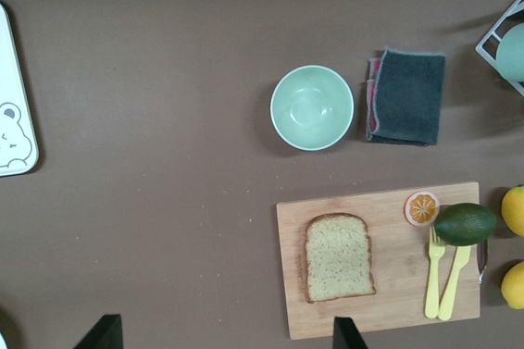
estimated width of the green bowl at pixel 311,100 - 120mm.
